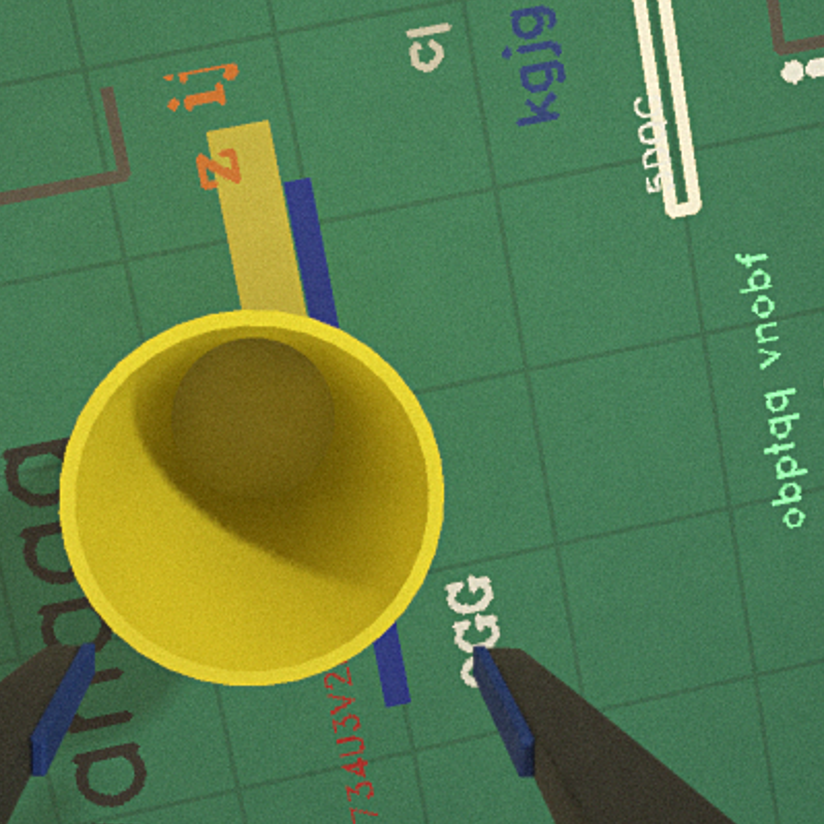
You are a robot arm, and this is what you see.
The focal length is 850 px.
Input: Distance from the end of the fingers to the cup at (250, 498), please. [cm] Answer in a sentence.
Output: From the end effector fingertips to the cup at (250, 498) it is 11.9 cm.
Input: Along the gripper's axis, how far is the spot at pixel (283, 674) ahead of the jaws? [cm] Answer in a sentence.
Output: The approach-axis offset between the TCP and the spot at pixel (283, 674) is 4.3 cm.
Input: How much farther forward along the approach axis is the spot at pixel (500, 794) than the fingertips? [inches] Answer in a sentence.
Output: Moving straight along its axis, the tool tip reaches the level of the spot at pixel (500, 794) after 5.1 in.
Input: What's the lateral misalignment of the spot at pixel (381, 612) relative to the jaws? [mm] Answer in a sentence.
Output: The left-right offset of the spot at pixel (381, 612) with respect to the end effector is 19 mm to the right.
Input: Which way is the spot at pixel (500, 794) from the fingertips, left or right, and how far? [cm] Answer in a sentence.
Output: Measured left/right from the fingertips, the spot at pixel (500, 794) sits 6.5 cm to the right.
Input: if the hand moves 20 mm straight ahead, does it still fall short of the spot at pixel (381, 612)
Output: yes
